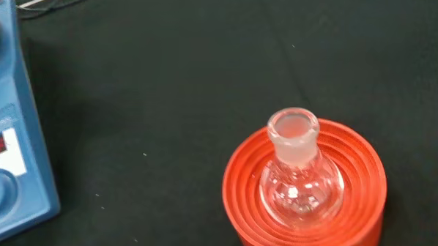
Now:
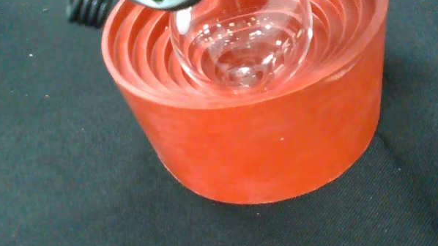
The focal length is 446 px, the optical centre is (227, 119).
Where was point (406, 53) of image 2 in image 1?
[400, 184]
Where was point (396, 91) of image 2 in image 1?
[392, 215]
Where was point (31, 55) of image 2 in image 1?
[147, 154]
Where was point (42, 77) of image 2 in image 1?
[159, 175]
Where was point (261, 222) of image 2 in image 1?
out of view
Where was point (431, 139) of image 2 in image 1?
out of view
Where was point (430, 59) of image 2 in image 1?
[414, 192]
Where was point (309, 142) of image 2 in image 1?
out of view
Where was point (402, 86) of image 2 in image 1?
[396, 211]
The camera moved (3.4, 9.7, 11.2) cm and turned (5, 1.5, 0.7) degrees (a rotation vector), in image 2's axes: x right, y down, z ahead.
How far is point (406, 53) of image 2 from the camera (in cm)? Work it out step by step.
In image 1: (400, 184)
Lens distortion: small
With the camera's turn undone = (400, 184) rotated by (-5, -1.5, -0.7) degrees = (390, 221)
Shift in y = 221 - 53 = 168 px
Pixels from centre = 221 - 119 = 102 px
Depth = (focal length · move down - pixels from centre · move ahead) / shift = (446 · 9.7 - 102 · 11.2) / 168 = (4326.2 - 1142.4) / 168 = 3183.8 / 168 = 19.0 cm
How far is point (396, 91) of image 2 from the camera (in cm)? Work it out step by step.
In image 1: (392, 215)
Lens distortion: small
With the camera's turn undone = (392, 215) rotated by (-5, -1.5, -0.7) degrees = (384, 253)
Shift in y = 253 - 91 = 162 px
Pixels from centre = 253 - 119 = 134 px
Depth = (focal length · move down - pixels from centre · move ahead) / shift = (446 · 9.7 - 134 · 11.2) / 162 = (4326.2 - 1500.8) / 162 = 2825.4 / 162 = 17.4 cm
